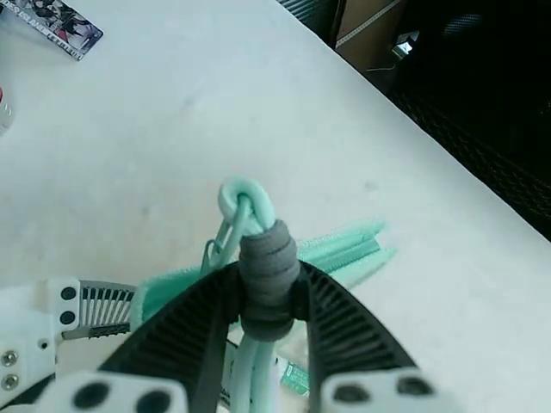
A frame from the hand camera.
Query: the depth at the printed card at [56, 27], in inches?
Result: Estimated at 15.8 inches.
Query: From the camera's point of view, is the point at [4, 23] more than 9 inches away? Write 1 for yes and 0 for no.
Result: 1
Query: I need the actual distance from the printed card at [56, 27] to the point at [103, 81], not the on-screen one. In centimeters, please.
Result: That's roughly 7.3 centimeters.
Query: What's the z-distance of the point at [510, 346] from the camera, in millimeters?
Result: Looks like 371 millimeters.
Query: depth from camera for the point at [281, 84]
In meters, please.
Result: That's 0.452 meters.
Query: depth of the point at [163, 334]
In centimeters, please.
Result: It's 9.5 centimeters away.
